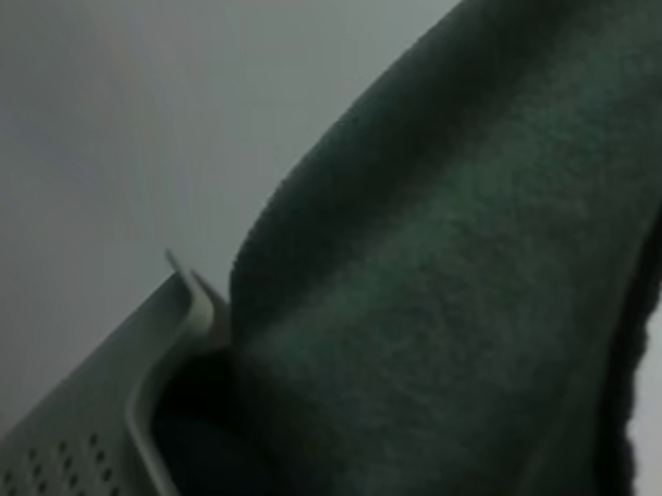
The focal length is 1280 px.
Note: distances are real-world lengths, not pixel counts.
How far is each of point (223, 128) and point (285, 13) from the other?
74 millimetres

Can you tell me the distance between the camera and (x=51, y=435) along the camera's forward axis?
40.7cm

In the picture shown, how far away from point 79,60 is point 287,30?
116mm

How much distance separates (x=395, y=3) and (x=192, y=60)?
124 mm

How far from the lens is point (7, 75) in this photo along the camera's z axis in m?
0.67

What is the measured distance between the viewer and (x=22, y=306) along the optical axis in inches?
28.72

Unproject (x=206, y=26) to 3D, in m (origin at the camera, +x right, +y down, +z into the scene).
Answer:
(-0.068, -0.121, 0.703)

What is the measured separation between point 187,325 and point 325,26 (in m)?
0.37

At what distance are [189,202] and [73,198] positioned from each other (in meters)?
0.07

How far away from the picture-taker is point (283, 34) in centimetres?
72.1

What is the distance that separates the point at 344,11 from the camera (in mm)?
729

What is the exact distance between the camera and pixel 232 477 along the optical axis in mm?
345

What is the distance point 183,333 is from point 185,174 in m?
0.35

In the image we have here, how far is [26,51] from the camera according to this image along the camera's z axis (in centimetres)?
67.2

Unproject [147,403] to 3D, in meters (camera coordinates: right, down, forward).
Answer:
(-0.054, 0.046, 0.382)

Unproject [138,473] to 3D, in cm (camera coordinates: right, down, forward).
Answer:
(-5.2, 6.2, 35.7)

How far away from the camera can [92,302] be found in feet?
2.45

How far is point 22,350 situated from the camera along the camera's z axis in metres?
0.74
